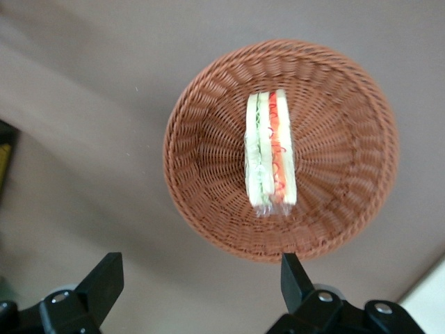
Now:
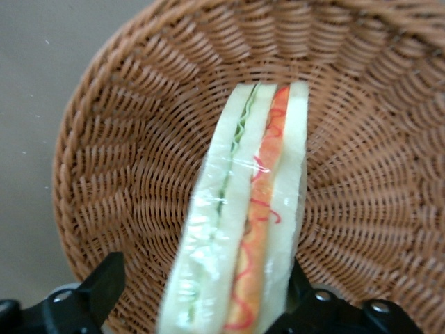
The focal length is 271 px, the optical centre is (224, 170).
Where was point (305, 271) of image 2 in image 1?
[301, 186]
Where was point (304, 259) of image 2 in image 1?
[299, 179]
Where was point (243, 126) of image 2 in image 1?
[258, 115]
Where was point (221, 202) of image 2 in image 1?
[259, 148]
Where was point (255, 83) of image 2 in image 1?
[257, 92]
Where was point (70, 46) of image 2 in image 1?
[150, 89]
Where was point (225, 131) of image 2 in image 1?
[251, 119]
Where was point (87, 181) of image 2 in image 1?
[179, 159]
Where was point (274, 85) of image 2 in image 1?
[268, 92]
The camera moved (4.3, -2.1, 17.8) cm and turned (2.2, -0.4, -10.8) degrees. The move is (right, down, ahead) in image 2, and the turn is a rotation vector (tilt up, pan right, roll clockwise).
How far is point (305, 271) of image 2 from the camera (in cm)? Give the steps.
Same point in image 1: (301, 186)
Lens distortion: small
Without the rotation = (301, 186) rotated by (-2.2, 0.4, 10.8) degrees = (298, 211)
Shift in y = 211 − 271 = -60 px
Pixels from centre = 211 − 170 = 41 px
Depth = (focal length × move down − pixels from centre × move ahead) / shift = (271 × (-2.1) − 41 × 17.8) / (-60) = (-569.1 − 729.8) / (-60) = -1298.9 / (-60) = 21.6 cm
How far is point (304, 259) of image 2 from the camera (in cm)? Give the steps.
Same point in image 1: (299, 179)
Lens distortion: small
Without the rotation = (299, 179) rotated by (-2.2, 0.4, 10.8) degrees = (297, 204)
Shift in y = 204 − 259 = -55 px
Pixels from centre = 204 − 170 = 34 px
Depth = (focal length × move down − pixels from centre × move ahead) / shift = (271 × (-2.1) − 34 × 17.8) / (-55) = (-569.1 − 605.2) / (-55) = -1174.3 / (-55) = 21.4 cm
